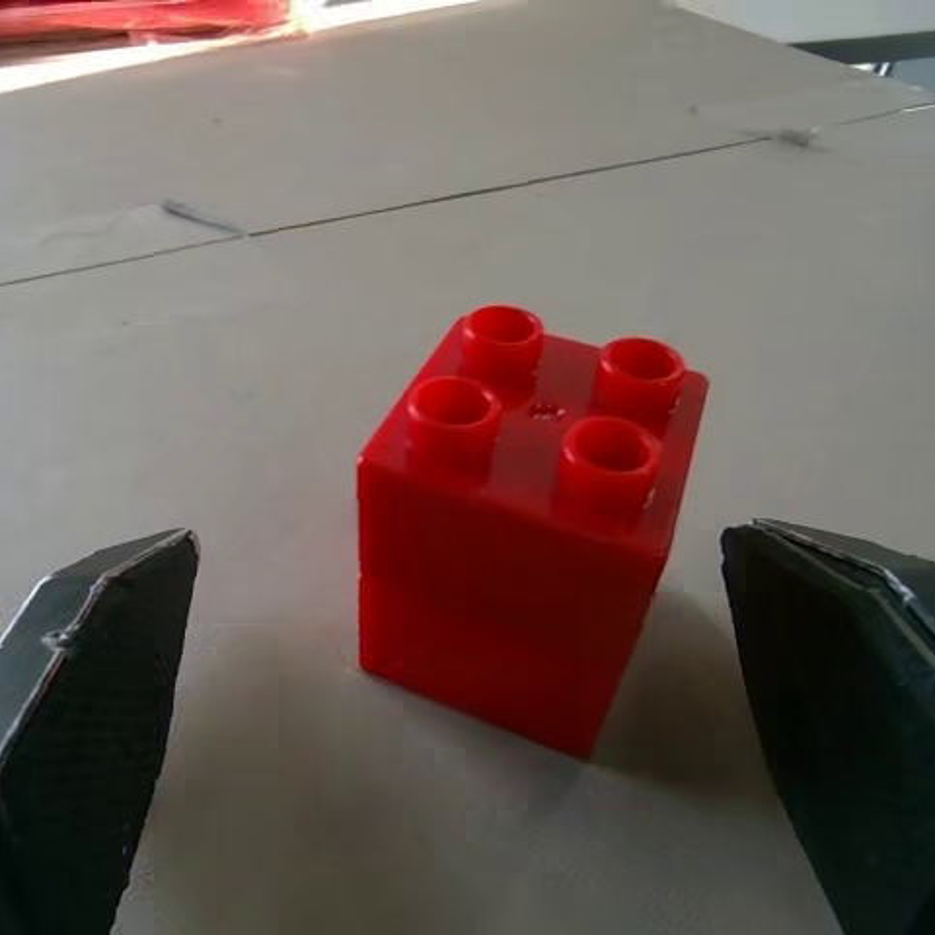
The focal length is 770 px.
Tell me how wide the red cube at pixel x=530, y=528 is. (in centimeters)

3.3 cm.

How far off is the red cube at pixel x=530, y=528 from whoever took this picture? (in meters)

0.079 m.

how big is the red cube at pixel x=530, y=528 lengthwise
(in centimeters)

5.0 cm.

